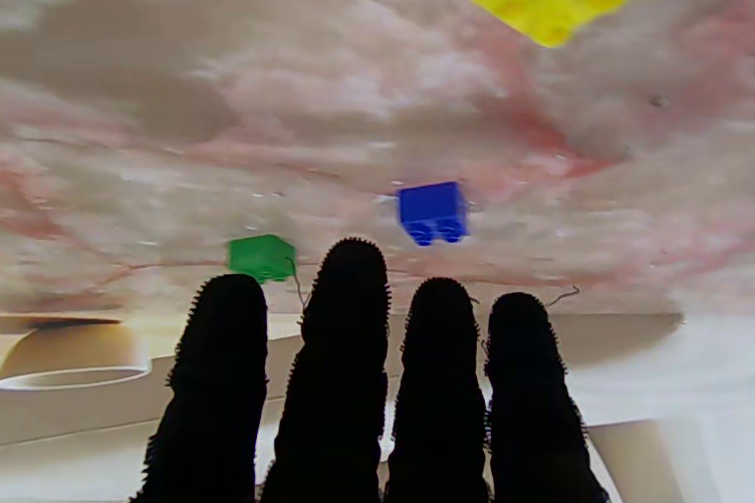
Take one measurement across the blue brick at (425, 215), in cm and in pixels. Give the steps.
True size ≈ 3.6 cm
Edges: (397, 219), (466, 210)
Size in the image = sqrt((466 - 397)^2 + (219 - 210)^2) = 70 px
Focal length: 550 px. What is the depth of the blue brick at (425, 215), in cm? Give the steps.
Depth = focal length * true size / size in the image = 550 * 3.6 / 70 = 28.3 cm
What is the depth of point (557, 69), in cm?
19.7
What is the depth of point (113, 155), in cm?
24.1
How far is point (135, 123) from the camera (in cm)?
21.9
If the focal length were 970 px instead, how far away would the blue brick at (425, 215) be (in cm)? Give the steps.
Depth = focal length * true size / size in the image = 970 * 3.6 / 70 = 49.9 cm
